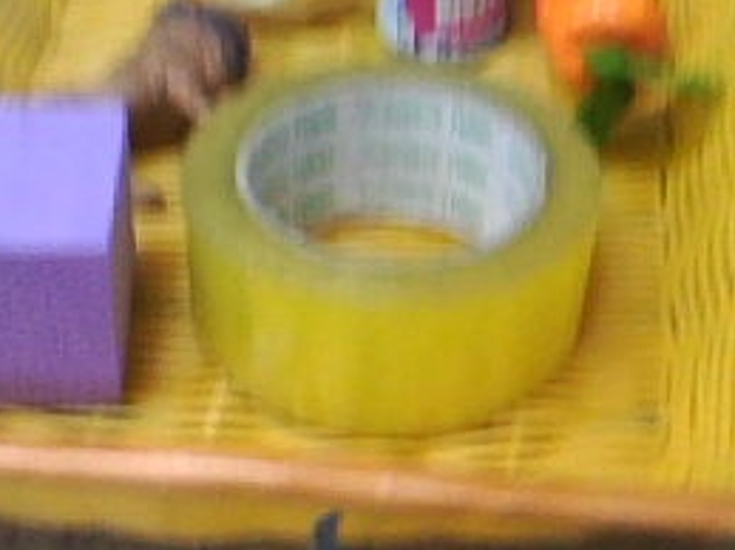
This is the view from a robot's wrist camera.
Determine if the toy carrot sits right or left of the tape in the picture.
right

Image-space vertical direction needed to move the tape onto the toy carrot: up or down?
up

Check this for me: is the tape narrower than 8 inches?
yes

